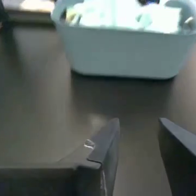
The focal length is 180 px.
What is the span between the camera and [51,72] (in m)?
0.40

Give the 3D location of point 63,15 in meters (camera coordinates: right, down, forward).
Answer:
(-0.066, -0.162, 0.359)

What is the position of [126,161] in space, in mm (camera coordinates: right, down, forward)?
(43, 95, 260)

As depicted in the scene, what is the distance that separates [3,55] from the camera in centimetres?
44.2

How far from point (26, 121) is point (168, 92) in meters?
0.27

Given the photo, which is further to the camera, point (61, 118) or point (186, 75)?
point (186, 75)

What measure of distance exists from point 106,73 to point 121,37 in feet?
0.31

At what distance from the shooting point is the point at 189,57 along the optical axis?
0.44 metres

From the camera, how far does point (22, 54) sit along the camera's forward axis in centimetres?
44.6

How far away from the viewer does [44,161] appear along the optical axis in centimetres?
26.7

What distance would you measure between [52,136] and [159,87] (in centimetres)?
22.7

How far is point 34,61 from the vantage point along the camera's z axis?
0.43 metres

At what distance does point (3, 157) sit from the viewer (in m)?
0.28

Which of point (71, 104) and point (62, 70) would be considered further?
point (62, 70)

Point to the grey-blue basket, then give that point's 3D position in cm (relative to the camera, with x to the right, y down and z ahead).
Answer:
[126, 52], at (5.4, -8.6, 32.7)

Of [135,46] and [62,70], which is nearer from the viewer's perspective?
[135,46]

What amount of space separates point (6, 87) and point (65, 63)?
4.97 inches

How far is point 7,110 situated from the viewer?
33.1 centimetres
